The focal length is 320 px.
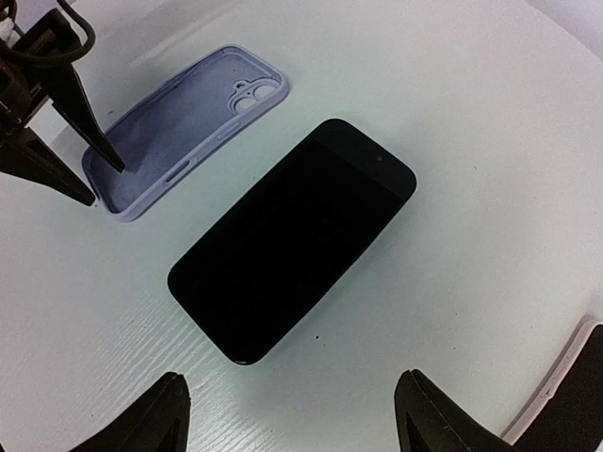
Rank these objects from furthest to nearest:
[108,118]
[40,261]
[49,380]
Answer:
1. [108,118]
2. [40,261]
3. [49,380]

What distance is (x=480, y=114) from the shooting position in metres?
0.20

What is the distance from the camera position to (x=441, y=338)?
15.9 cm

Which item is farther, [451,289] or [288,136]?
[288,136]

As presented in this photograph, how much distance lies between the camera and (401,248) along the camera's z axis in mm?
177

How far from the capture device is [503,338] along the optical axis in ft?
0.51

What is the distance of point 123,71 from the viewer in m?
0.24

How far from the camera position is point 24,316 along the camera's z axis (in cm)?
17.5

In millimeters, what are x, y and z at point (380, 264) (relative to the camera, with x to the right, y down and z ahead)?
(48, 21, 175)

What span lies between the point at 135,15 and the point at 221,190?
0.26m

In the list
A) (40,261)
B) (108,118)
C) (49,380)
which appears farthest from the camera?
(108,118)

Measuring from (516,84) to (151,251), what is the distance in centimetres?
31.3

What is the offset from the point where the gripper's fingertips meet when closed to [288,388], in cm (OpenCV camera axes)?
(-0.2, 3.3, 6.3)

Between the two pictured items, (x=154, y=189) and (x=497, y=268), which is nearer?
(x=497, y=268)

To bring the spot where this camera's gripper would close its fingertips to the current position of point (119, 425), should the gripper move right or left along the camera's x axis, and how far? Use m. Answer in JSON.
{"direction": "left", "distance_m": 0.042}

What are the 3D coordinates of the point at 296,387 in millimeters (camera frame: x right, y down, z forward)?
(1, 85, 157)

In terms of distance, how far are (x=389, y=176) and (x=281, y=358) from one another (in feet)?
0.39

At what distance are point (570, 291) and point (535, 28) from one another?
0.29 meters

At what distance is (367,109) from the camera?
0.686 ft

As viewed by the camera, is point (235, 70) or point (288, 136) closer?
point (288, 136)

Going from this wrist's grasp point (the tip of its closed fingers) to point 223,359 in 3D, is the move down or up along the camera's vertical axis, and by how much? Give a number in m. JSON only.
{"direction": "down", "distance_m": 0.020}

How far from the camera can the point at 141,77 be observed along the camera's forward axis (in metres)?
0.24

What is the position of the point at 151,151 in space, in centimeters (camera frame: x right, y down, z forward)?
(-10.0, -5.2, 20.6)

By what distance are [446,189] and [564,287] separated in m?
0.11

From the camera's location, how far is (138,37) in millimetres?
258

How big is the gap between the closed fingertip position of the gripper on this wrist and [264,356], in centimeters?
7.0

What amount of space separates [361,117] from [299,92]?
0.05 meters
